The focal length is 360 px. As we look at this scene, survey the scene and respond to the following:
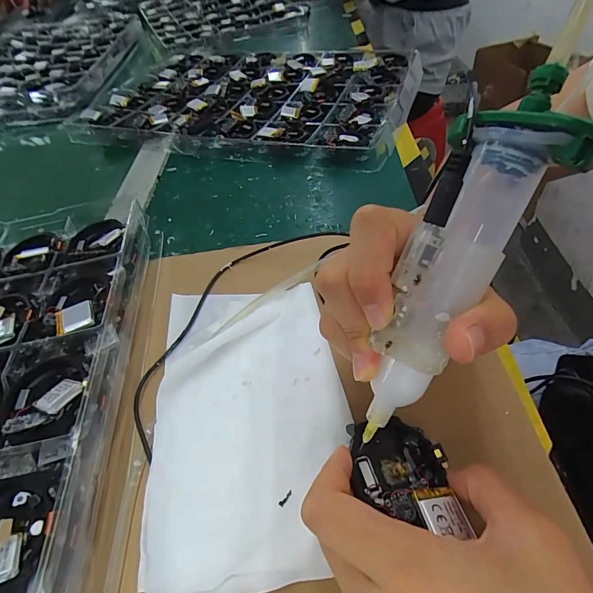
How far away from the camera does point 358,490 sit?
0.551 ft

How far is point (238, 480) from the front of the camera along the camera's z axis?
20.1 centimetres

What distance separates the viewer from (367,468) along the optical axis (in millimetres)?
175

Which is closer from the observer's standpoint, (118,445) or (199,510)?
(199,510)

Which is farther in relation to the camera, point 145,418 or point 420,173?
point 420,173

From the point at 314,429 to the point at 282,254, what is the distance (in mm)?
150

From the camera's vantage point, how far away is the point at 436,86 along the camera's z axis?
39.52 inches

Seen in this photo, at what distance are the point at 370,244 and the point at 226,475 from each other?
6.03 inches

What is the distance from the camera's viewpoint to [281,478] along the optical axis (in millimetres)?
197

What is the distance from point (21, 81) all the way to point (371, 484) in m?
0.833

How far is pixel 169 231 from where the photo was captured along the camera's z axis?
360 mm

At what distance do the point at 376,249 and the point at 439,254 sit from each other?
0.024 meters

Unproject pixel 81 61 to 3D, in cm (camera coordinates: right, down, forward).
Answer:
(-40.0, -43.9, 67.4)

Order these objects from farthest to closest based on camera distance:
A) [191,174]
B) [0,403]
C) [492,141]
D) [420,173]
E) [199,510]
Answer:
[191,174] → [420,173] → [0,403] → [199,510] → [492,141]

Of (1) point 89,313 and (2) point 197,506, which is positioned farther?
(1) point 89,313

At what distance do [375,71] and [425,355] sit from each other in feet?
1.676

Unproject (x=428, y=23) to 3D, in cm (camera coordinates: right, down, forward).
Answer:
(32.3, -66.8, 88.7)

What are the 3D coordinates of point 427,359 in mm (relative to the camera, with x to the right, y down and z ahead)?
(52, 25, 145)

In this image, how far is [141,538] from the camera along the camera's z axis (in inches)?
7.33

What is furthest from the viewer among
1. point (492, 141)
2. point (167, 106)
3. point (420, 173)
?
point (167, 106)

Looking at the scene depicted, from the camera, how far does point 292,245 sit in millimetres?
303

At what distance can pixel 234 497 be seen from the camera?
0.195 meters

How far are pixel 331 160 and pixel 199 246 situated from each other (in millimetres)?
174
